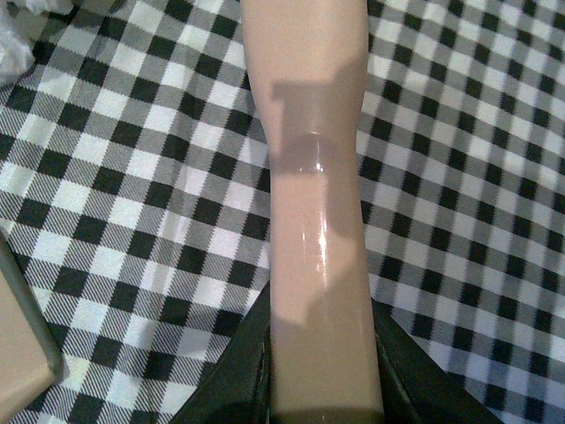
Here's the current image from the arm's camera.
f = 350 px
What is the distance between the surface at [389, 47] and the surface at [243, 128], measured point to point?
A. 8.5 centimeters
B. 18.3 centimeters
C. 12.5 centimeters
A.
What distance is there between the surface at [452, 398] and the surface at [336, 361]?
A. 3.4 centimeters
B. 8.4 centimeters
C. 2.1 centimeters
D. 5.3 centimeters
C.
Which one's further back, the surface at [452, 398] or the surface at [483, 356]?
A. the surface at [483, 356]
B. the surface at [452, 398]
A.
